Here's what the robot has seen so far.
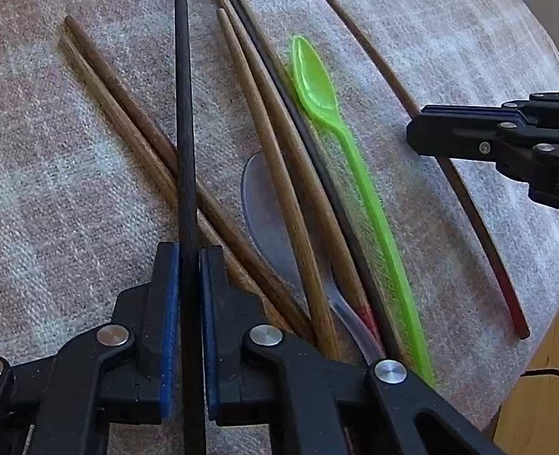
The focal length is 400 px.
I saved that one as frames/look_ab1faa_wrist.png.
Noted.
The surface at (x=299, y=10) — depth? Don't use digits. seventeen centimetres
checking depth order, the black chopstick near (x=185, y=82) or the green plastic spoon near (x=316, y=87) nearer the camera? the black chopstick
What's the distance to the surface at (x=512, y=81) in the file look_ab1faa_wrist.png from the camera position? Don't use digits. twenty-four centimetres
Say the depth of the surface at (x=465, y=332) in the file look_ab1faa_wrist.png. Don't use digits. eighteen centimetres
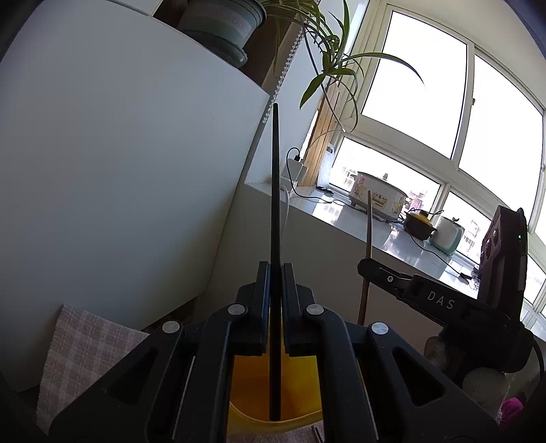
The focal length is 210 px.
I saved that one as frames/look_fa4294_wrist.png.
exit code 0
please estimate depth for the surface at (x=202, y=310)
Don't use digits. fifty-five centimetres
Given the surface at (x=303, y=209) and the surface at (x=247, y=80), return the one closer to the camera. the surface at (x=247, y=80)
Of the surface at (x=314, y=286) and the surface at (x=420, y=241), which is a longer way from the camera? the surface at (x=420, y=241)
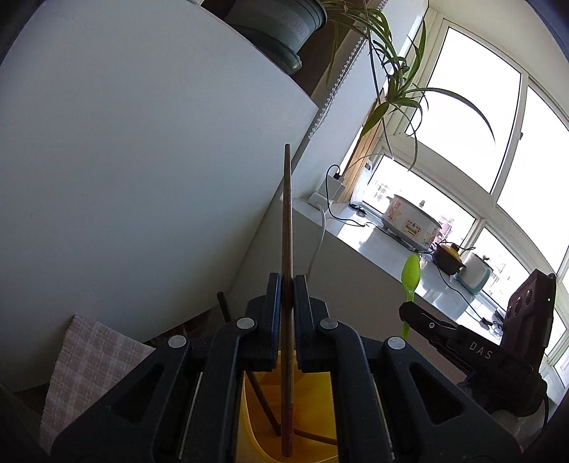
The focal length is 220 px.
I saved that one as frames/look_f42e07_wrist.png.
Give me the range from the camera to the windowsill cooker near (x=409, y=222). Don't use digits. seventy-three centimetres
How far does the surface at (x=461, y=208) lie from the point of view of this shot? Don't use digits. eighty-five centimetres
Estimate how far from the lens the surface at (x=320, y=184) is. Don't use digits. fifty-nine centimetres
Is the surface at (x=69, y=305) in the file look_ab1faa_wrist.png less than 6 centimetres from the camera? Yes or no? no
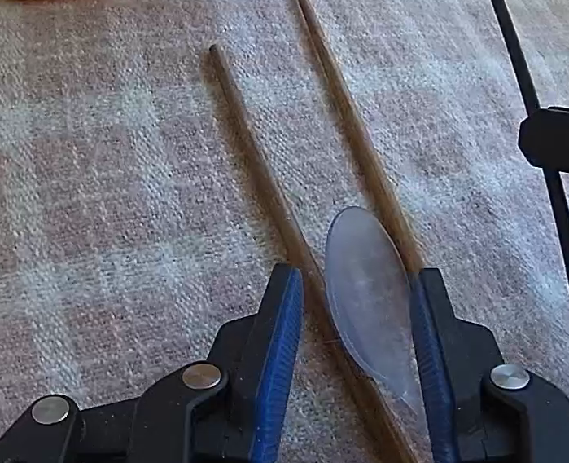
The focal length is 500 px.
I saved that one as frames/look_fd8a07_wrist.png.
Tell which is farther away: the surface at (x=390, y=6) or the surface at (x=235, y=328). the surface at (x=390, y=6)
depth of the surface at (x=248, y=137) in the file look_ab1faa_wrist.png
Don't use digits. fifteen centimetres
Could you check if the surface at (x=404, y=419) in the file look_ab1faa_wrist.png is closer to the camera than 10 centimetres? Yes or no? yes
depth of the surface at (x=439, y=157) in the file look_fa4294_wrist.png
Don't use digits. eighty-three centimetres
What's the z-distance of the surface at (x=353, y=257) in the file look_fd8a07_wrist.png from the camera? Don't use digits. fifteen centimetres
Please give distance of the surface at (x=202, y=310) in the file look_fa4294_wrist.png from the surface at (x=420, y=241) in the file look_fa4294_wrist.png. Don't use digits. ninety centimetres
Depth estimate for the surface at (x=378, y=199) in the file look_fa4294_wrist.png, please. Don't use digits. seventy-five centimetres
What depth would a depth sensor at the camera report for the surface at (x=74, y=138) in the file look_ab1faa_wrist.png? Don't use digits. twelve centimetres
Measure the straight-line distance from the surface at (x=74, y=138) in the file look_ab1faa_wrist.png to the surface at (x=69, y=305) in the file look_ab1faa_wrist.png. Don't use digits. six centimetres
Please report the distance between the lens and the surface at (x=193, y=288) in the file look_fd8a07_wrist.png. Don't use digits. thirteen centimetres
